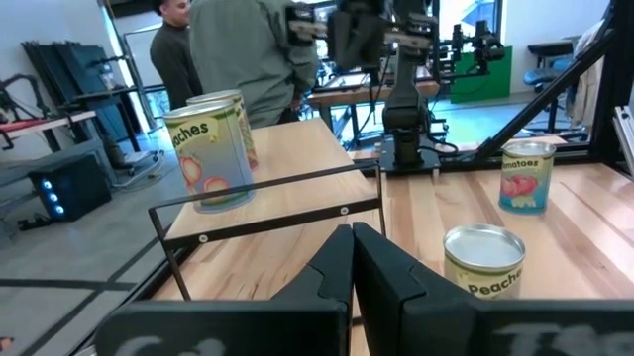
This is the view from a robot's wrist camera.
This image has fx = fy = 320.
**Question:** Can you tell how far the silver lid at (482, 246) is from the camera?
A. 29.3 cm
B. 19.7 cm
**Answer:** A

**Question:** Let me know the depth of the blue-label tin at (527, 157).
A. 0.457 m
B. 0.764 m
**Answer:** A

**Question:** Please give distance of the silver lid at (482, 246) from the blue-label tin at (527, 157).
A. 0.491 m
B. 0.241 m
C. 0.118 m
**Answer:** B

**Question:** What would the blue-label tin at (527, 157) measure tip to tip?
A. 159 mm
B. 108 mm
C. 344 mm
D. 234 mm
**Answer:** B

